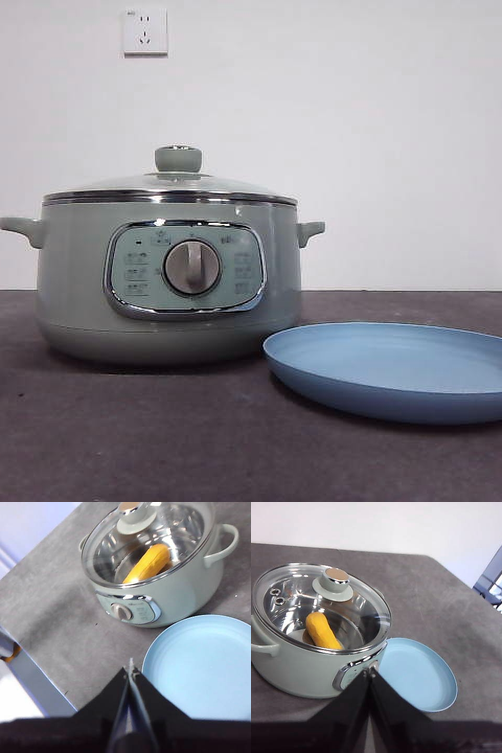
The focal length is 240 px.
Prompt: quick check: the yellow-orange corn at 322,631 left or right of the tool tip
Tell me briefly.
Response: Left, I think.

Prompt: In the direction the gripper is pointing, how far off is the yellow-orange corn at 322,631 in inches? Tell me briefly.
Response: 11.6 inches more.

